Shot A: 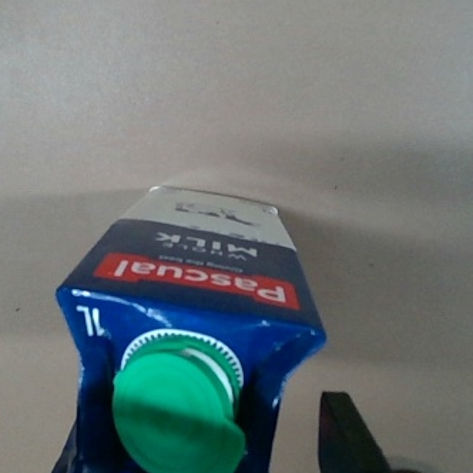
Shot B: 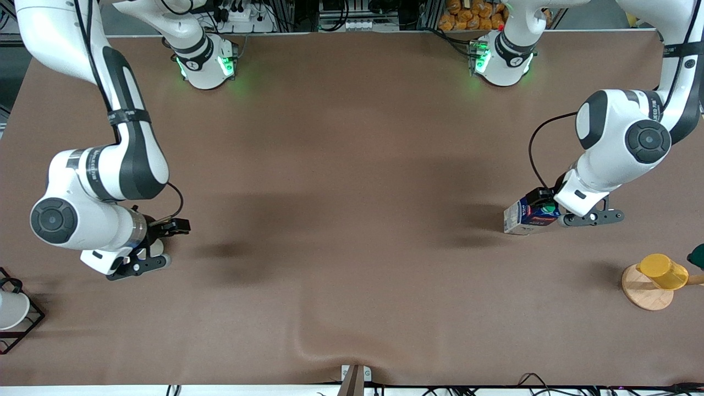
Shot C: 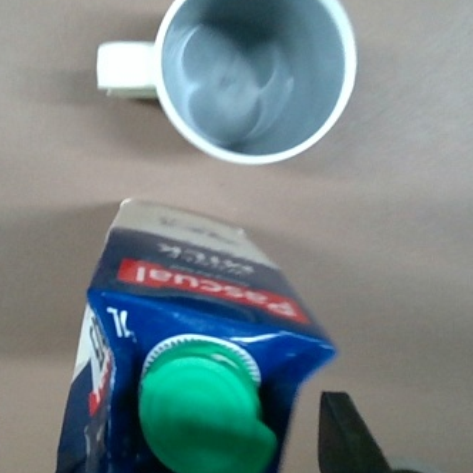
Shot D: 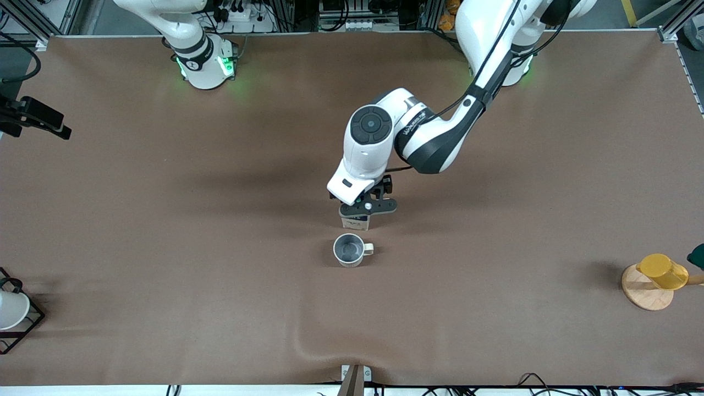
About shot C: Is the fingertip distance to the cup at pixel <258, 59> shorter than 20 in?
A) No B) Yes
B)
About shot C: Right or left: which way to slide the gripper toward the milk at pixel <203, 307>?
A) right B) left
A)
